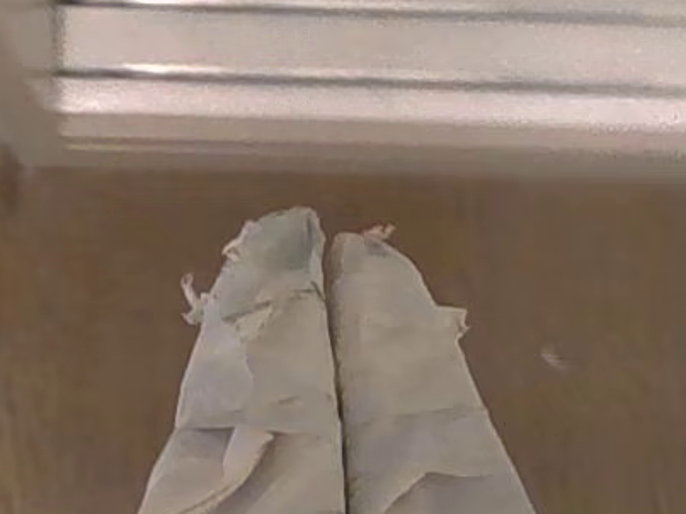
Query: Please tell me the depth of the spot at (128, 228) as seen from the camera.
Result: 64.0 centimetres
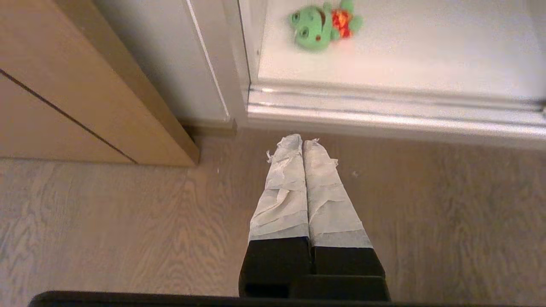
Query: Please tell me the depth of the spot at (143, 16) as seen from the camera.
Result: 39.5 centimetres
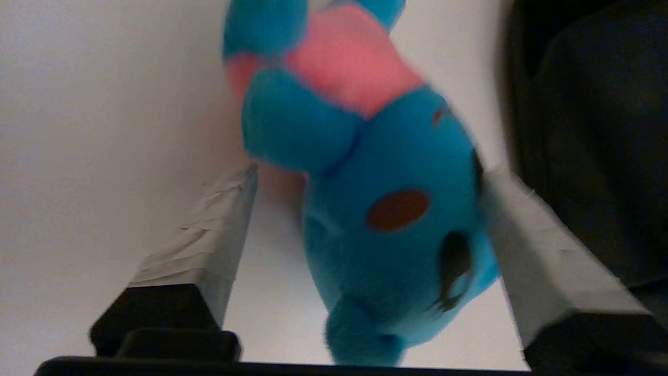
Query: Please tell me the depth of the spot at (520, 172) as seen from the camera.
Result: 29.4 centimetres
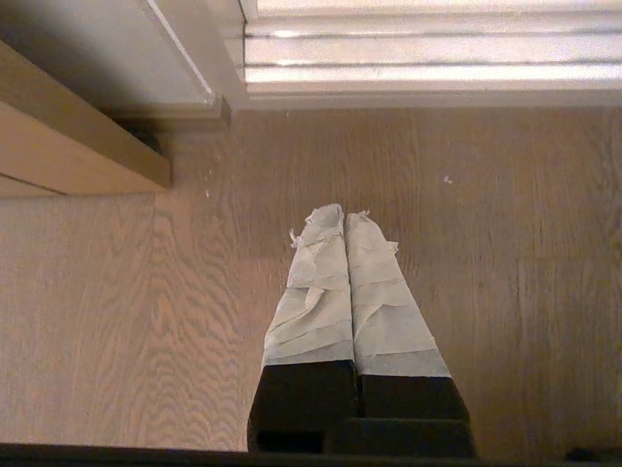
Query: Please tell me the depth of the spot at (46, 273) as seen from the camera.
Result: 60.3 centimetres
